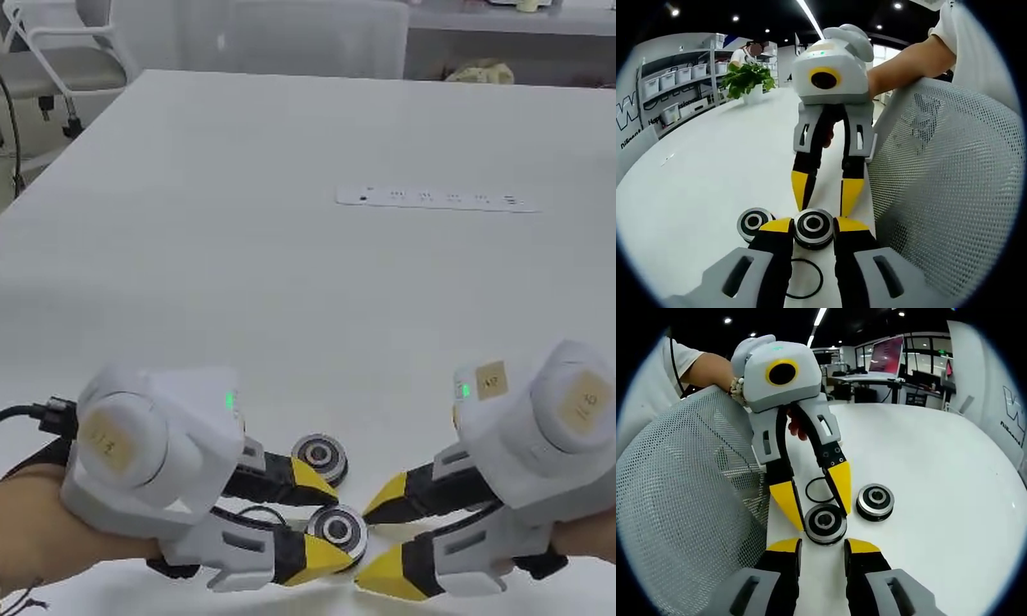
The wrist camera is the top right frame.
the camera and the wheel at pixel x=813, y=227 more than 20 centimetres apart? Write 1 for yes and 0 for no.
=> 0
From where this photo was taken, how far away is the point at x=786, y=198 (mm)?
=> Approximately 170 millimetres
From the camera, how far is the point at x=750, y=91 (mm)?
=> Approximately 684 millimetres
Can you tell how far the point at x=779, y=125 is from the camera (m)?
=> Approximately 0.397 metres
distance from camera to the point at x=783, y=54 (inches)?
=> Approximately 168.6 inches
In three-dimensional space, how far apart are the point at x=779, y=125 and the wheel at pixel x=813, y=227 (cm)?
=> Approximately 34.3 centimetres
